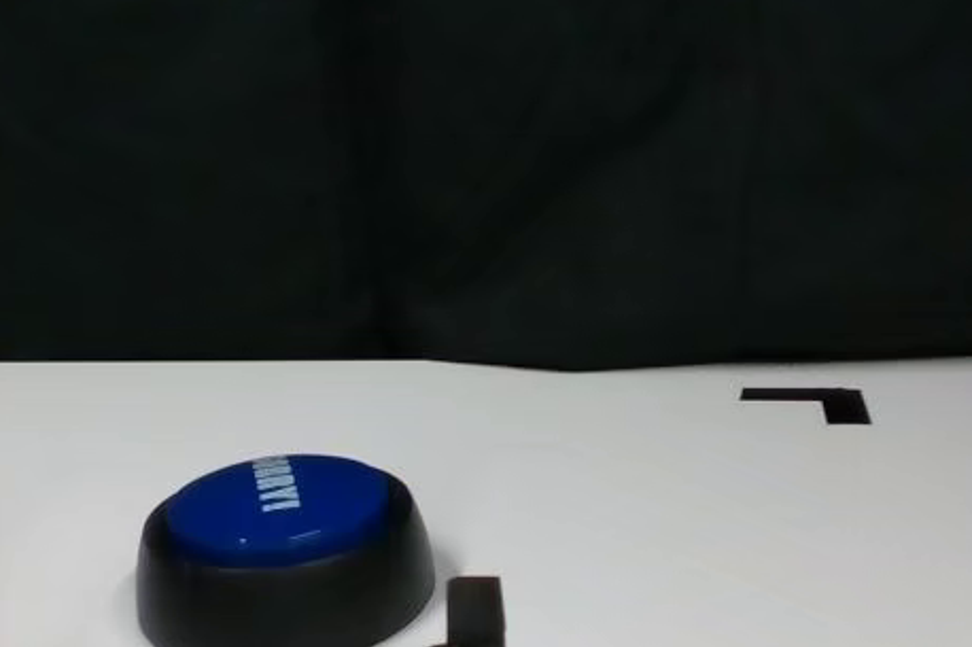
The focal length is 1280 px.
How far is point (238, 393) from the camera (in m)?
0.57
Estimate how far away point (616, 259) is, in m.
0.55
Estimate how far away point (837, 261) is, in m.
0.53
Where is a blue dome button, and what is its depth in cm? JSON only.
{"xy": [274, 512], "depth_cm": 35.5}
